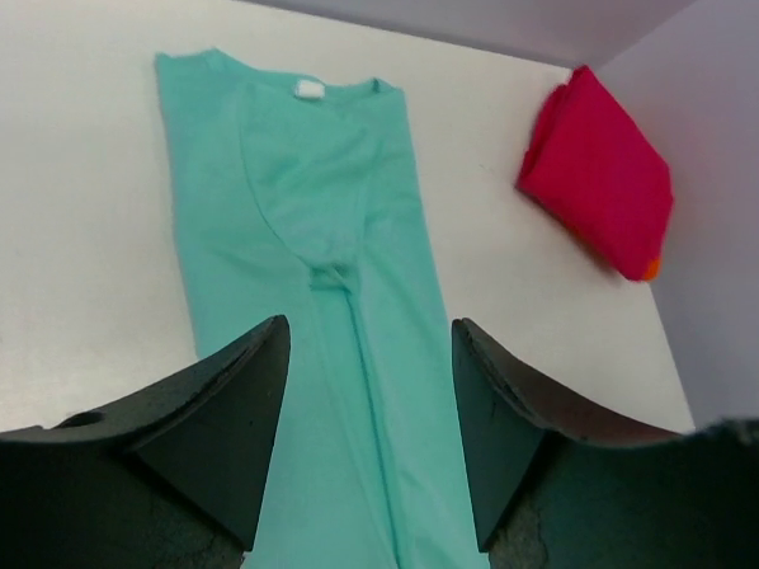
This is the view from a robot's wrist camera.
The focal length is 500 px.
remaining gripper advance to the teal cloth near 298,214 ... 9.4in.
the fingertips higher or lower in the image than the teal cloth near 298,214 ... Lower.
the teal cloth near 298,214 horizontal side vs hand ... Left.
